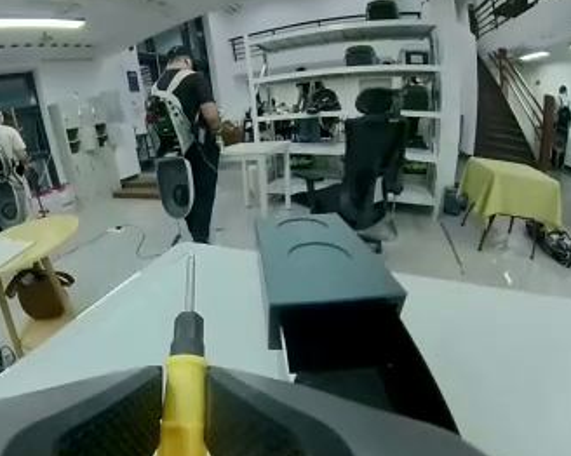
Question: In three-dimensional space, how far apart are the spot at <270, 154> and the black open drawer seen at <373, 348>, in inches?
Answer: 85.1

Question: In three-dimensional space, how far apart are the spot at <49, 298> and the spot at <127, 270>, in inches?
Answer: 41.2

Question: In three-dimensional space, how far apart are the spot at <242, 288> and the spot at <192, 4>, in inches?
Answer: 167.9

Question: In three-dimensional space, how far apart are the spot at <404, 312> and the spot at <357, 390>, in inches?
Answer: 5.2

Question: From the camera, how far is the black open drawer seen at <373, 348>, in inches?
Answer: 12.2

